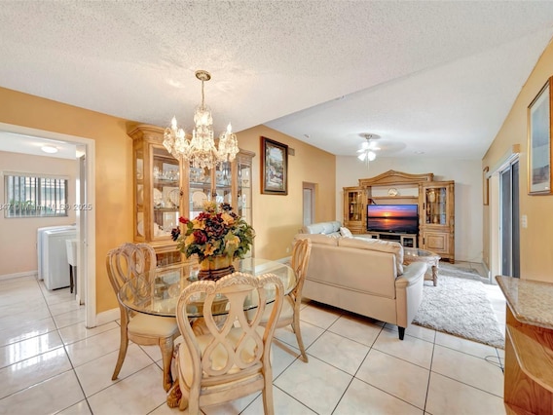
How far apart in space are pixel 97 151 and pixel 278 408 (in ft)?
10.1

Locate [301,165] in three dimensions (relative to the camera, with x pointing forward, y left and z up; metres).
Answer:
(5.67, -0.62, 1.07)

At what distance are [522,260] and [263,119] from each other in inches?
127

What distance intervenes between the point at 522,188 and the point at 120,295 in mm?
3721

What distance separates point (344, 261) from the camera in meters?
2.58

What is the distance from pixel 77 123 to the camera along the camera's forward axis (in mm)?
2486

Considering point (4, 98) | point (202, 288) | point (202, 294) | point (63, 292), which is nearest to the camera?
point (202, 288)

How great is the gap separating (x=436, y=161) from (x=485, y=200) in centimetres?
147

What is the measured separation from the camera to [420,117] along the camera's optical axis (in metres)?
3.17

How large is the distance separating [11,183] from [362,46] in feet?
20.4

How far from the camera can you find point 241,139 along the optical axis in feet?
13.8

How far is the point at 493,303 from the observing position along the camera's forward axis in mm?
2997

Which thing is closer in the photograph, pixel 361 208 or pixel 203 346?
pixel 203 346

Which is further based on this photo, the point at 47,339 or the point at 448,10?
the point at 47,339

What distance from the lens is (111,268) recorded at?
181 centimetres

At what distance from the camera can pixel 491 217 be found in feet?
12.2

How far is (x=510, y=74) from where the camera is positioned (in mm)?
2058

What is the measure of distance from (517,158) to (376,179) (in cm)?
340

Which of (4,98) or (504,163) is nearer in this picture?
(4,98)

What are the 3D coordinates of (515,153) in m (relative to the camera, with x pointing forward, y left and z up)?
(2.38, -2.56, 0.58)

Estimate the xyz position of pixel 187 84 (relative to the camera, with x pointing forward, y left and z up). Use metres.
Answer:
(2.07, 0.82, 1.13)

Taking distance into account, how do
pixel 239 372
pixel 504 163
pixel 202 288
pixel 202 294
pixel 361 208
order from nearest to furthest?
pixel 202 288 < pixel 239 372 < pixel 202 294 < pixel 504 163 < pixel 361 208

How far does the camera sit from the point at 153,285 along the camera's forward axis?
1.88 metres
